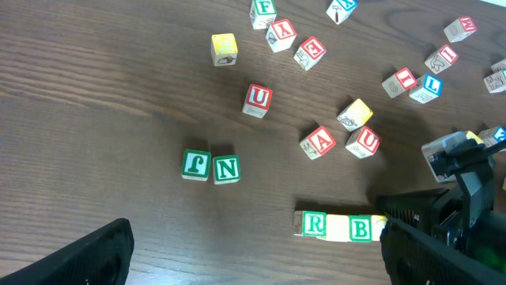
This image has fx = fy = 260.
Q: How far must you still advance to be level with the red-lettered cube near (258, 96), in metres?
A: 0.252
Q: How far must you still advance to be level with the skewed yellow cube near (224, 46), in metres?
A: 0.289
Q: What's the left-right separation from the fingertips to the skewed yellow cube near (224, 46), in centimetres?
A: 4.0 left
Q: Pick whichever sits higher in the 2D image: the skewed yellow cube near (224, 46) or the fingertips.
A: the skewed yellow cube near (224, 46)
